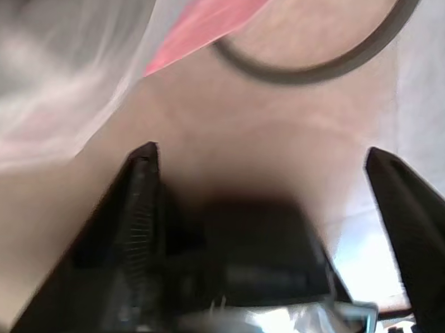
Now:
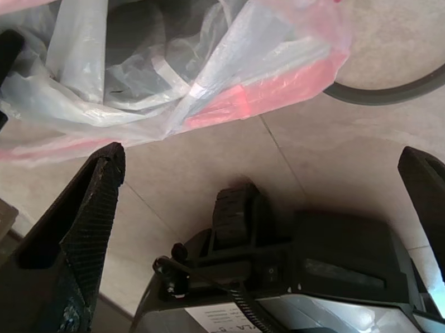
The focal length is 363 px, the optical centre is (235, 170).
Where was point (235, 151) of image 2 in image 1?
[132, 138]
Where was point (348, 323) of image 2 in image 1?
[273, 325]
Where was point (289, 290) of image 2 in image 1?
[213, 303]
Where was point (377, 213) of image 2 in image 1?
[288, 196]
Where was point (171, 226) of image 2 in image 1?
[54, 228]
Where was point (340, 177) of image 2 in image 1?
[251, 162]
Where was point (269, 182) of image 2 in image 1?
[174, 171]
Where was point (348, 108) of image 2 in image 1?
[261, 88]
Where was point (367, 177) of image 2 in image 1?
[279, 160]
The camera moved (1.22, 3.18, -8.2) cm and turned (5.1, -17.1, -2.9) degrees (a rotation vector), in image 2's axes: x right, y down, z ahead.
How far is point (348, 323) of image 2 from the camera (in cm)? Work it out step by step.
Same point in image 1: (273, 325)
Lens distortion: small
Without the rotation = (273, 325) rotated by (-5.1, 17.1, 2.9) degrees = (384, 384)
Disparity in y = 384 - 323 = 61 px
Pixels from centre = 384 - 170 = 214 px
Depth = (focal length * move down - pixels from centre * move ahead) / disparity = (363 * 3.18 - 214 * (-8.2)) / 61 = (1154.34 - (-1754.8)) / 61 = 2909.14 / 61 = 47.7 cm
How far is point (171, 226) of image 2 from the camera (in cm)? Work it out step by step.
Same point in image 1: (54, 228)
Lens distortion: small
Without the rotation = (54, 228) rotated by (-5.1, 17.1, 2.9) degrees = (170, 249)
Disparity in y = 249 - 226 = 23 px
Pixels from centre = 249 - 170 = 79 px
Depth = (focal length * move down - pixels from centre * move ahead) / disparity = (363 * 3.18 - 79 * (-8.2)) / 23 = (1154.34 - (-647.8)) / 23 = 1802.14 / 23 = 78.4 cm
